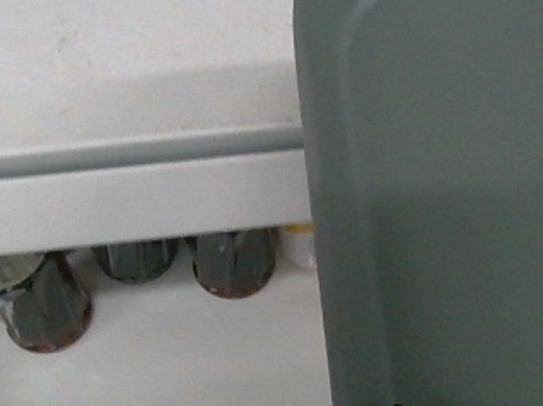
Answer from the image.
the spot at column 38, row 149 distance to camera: 24.1 cm
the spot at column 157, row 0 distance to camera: 28.1 cm
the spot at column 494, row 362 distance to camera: 10.5 cm
